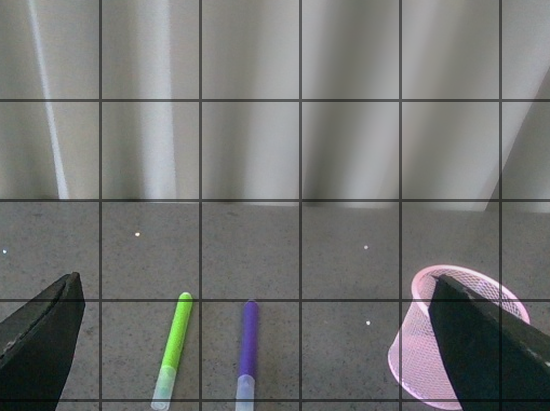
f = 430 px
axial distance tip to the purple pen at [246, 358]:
19.9 cm
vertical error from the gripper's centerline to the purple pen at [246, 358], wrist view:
Down by 26.1 cm
